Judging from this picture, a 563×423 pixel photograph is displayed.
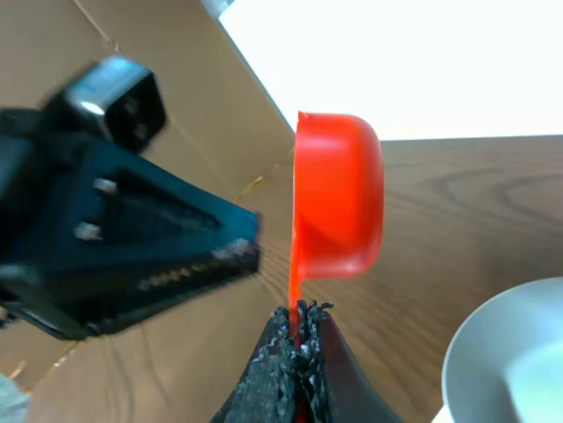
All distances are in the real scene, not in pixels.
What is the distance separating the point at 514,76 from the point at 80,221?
0.478 meters

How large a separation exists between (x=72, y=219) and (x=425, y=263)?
1.169 feet

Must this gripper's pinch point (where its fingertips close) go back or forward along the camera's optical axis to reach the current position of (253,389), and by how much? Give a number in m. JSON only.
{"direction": "back", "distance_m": 0.029}

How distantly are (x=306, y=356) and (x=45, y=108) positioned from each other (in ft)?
0.513

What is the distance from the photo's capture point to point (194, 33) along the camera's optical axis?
841mm

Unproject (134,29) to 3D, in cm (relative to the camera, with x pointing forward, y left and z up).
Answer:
(79.4, 30.6, 37.8)

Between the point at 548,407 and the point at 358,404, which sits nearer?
the point at 358,404

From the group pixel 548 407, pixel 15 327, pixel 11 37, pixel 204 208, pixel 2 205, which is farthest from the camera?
pixel 15 327

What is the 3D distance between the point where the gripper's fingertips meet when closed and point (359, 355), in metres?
0.298

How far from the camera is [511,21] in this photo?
0.394 m

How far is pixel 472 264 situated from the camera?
0.368 meters

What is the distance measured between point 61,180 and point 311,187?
105 millimetres

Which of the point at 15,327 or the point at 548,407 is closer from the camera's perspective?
the point at 548,407

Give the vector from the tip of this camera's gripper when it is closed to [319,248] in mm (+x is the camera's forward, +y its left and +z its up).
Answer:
(8, -8, 24)

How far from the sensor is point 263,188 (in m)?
0.895

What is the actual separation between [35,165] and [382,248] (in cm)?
39.6

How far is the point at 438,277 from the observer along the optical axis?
38.0 cm

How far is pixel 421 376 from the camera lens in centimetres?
31.0

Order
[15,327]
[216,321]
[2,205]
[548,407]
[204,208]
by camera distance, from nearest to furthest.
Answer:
[2,205] < [204,208] < [548,407] < [216,321] < [15,327]

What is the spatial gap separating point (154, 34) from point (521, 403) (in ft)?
2.856

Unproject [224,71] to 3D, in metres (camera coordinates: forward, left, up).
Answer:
(0.880, 0.130, 0.324)

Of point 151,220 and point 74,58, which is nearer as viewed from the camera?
point 151,220

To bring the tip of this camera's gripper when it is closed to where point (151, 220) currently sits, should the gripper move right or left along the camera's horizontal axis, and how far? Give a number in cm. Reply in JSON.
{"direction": "left", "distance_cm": 5.6}

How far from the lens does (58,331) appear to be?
6.67 inches

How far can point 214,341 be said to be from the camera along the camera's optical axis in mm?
530

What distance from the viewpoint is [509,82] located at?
442mm

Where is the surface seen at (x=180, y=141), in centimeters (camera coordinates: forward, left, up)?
(86.3, 22.8, 15.8)
